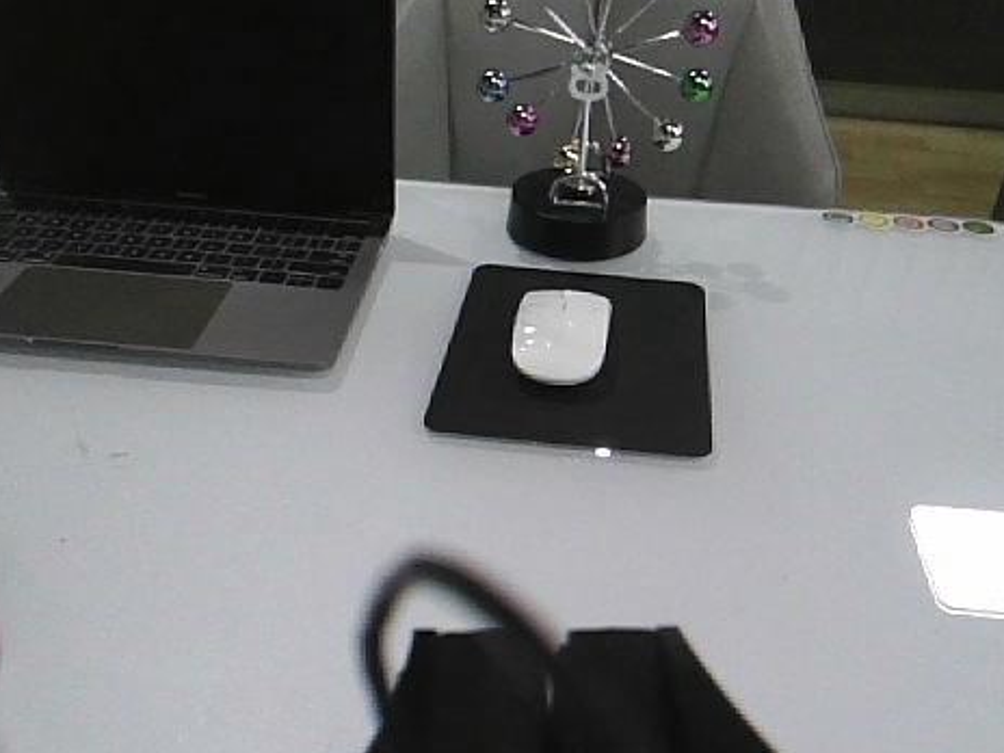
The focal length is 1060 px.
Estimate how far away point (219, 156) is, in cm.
78.6
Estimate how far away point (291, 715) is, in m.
0.433
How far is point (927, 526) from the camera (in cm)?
55.0
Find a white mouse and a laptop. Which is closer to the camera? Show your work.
White mouse: at (563, 323), depth: about 65.5 cm
Laptop: at (187, 81), depth: about 76.4 cm
Compare the depths: 65.5 < 76.4
Closer: white mouse
